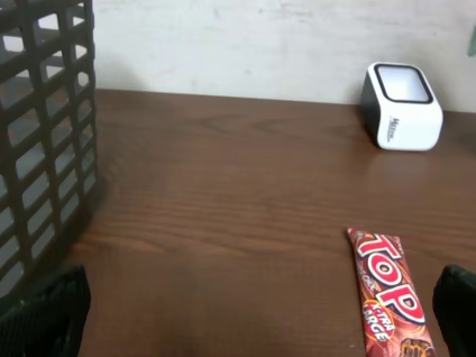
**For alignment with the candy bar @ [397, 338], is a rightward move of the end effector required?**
yep

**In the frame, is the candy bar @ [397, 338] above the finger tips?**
nope

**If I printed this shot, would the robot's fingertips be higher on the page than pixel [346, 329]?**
yep

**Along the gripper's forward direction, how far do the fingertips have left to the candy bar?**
approximately 9.9 centimetres

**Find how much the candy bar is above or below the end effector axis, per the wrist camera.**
down 15.1 centimetres

